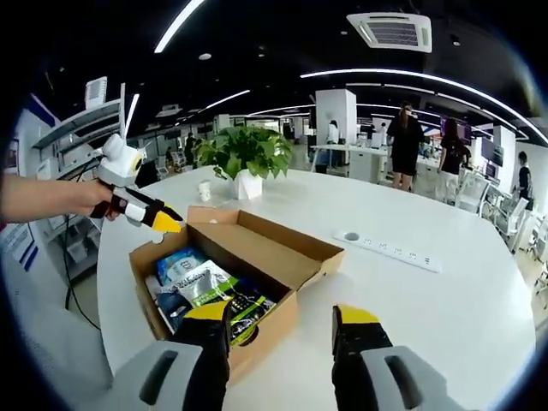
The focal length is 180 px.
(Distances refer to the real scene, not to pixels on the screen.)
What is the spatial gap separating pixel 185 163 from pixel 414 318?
603.7cm

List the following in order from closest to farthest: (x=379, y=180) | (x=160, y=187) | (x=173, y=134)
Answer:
(x=160, y=187) → (x=379, y=180) → (x=173, y=134)

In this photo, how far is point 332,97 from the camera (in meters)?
4.454

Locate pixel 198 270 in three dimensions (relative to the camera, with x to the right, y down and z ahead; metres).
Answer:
(-0.137, 0.083, 0.272)

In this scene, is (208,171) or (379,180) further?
(379,180)

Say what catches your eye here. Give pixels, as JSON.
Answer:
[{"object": "table", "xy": [479, 317]}]

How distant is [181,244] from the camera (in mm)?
361

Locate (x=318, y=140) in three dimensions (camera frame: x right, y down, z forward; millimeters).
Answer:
(1195, -2532, 5291)

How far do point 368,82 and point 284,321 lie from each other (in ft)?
19.003

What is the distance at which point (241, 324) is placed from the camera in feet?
0.586

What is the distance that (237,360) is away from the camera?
0.463 ft

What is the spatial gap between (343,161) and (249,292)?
435.7 centimetres

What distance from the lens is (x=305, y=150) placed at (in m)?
5.360

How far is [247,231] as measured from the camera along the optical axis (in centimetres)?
44.2

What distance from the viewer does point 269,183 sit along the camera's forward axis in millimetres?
931

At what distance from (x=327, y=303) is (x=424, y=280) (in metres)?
0.224

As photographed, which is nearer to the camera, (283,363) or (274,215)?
(283,363)

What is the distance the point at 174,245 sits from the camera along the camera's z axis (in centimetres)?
34.7
